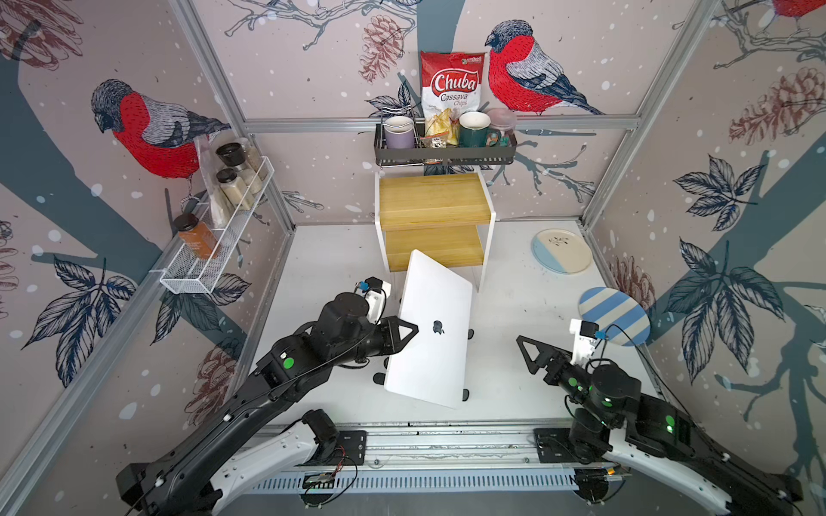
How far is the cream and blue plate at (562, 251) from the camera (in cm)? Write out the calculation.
True span ≈ 21.5 cm
Edges: (532, 251), (591, 251)
Apparent span = 591 − 532 = 59 px
Focal length ≈ 310 px
Depth = focal length × true span ÷ apparent span = 310 × 21.5 ÷ 59 = 113.0 cm
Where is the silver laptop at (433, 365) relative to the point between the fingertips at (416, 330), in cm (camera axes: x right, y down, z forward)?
3.7, 8.5, 2.8
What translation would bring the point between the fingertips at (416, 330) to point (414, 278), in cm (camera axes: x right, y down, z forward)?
-0.3, -10.5, 3.1
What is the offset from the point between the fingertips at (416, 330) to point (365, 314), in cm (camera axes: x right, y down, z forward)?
-7.5, -6.7, -16.6
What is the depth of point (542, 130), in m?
1.02
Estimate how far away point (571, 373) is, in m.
0.60
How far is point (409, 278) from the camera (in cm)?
68.5
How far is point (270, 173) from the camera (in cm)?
93.4
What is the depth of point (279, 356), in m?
0.46
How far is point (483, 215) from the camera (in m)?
0.80
